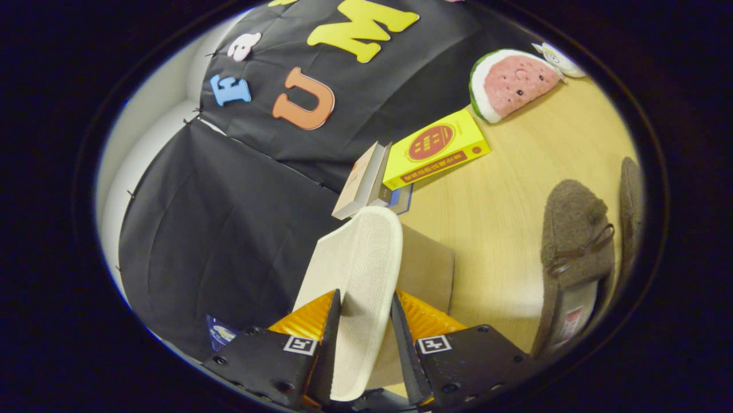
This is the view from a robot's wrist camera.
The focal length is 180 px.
- From pixel 299,239, how far is the cover at 438,149 (m)?
- My estimate is 0.894 m.
- What's the camera's distance to the pale wooden table at 504,229 (m)?
- I'd estimate 0.210 m.
- In this image, which is closer: pixel 263,288 or the cover at 438,149?
- The cover at 438,149 is the nearer one.
